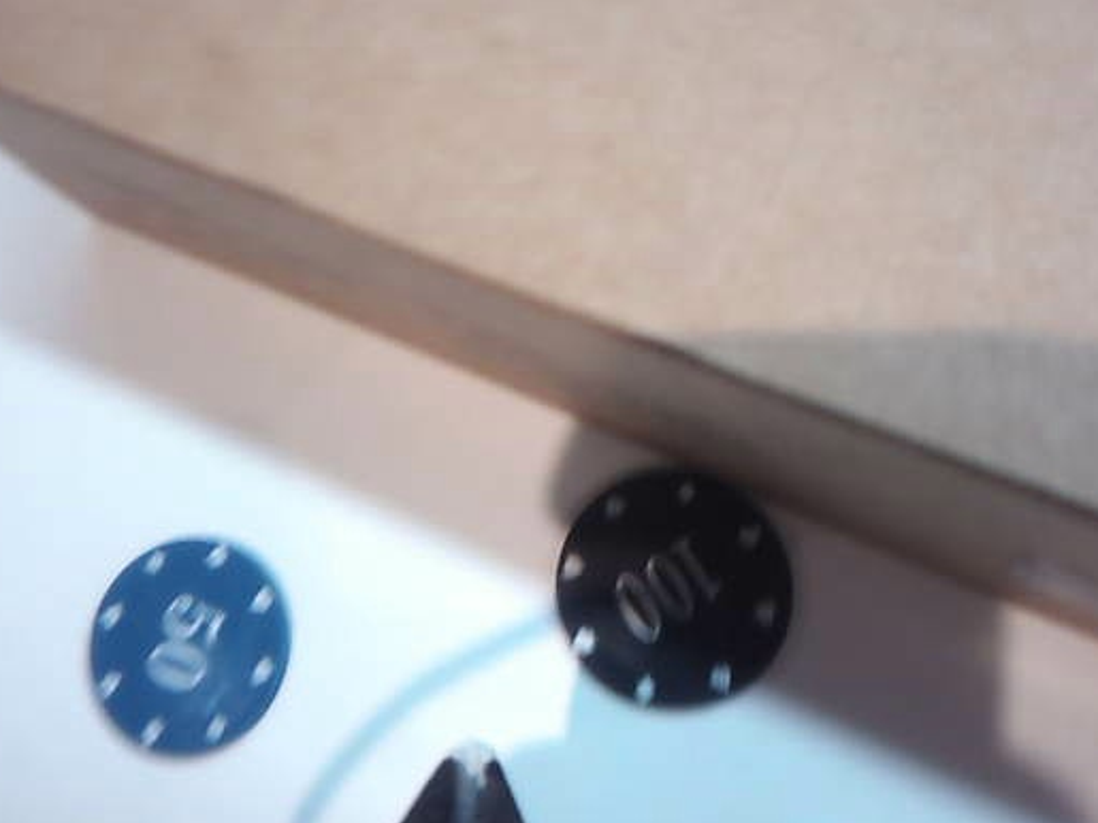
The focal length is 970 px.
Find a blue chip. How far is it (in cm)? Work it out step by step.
Pixel: (190, 644)
Endpoints: (189, 540), (189, 753)
Apparent span = 753 - 540 = 213 px
Actual span ~ 3.7 cm
Depth = focal length * actual span / apparent span = 970 * 3.7 / 213 = 16.8 cm
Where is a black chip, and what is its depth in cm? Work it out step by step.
Pixel: (672, 568)
Endpoints: (557, 587), (792, 587)
Apparent span = 792 - 557 = 235 px
Actual span ~ 3.9 cm
Depth = focal length * actual span / apparent span = 970 * 3.9 / 235 = 16.1 cm
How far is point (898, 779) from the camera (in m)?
0.148
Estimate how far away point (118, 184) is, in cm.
15.5
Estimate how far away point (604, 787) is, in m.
0.156
